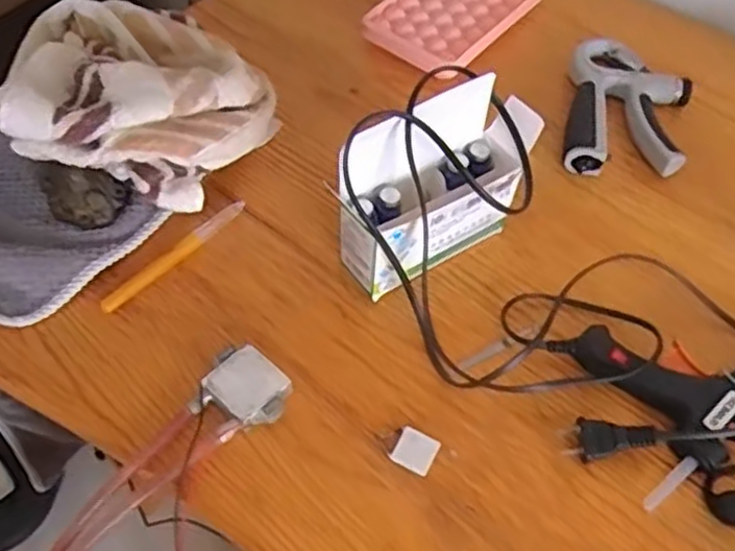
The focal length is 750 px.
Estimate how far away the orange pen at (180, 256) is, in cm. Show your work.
Edges: (102, 311), (243, 203)
Actual size parallel to the image plane ~ 12.7 cm
Apparent size = sqrt((243 - 102)**2 + (311 - 203)**2) = 178 px
Depth = focal length * actual size / apparent size = 750 * 12.7 / 178 = 53.5 cm
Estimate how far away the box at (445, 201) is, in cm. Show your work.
Edges: (339, 238), (544, 123)
Actual size parallel to the image plane ~ 15.5 cm
Apparent size = sqrt((544 - 339)**2 + (238 - 123)**2) = 235 px
Depth = focal length * actual size / apparent size = 750 * 15.5 / 235 = 49.5 cm
